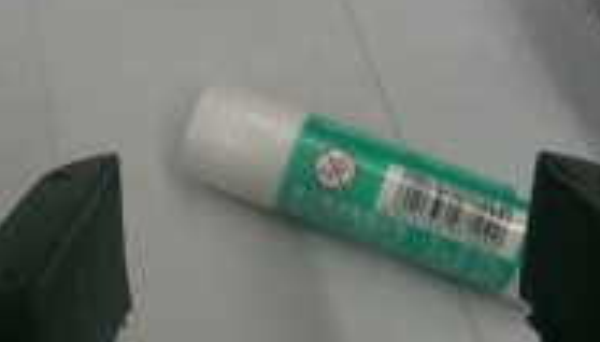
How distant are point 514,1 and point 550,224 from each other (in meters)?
0.144

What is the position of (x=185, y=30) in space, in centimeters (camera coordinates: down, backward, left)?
(-4.1, -20.5, 3.4)

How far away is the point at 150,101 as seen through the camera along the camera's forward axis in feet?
0.636

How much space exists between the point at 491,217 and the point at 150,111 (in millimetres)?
95

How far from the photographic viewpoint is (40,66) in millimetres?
195

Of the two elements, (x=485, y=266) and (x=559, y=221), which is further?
(x=485, y=266)

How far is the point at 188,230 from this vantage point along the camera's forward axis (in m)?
0.178

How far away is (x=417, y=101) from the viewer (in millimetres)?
201

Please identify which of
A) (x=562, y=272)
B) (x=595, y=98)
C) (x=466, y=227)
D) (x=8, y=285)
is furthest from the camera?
(x=595, y=98)

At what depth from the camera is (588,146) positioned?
19.9 centimetres

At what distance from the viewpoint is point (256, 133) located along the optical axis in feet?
0.538

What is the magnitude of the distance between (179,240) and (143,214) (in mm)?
12

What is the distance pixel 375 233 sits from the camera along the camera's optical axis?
0.164 meters

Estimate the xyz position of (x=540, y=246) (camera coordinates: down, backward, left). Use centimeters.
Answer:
(1.0, -9.5, -3.2)

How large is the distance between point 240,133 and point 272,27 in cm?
5.6

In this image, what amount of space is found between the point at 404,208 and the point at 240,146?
40 mm

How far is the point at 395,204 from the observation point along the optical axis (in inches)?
6.31

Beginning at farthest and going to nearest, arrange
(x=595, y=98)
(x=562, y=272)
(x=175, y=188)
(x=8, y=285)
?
(x=595, y=98) > (x=175, y=188) > (x=562, y=272) > (x=8, y=285)

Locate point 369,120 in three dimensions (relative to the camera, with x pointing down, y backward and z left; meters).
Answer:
(-0.014, -0.197, -0.019)

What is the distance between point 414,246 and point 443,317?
0.91 inches

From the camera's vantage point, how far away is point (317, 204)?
16.4cm

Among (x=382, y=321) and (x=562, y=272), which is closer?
(x=562, y=272)

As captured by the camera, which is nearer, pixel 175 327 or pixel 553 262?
pixel 553 262
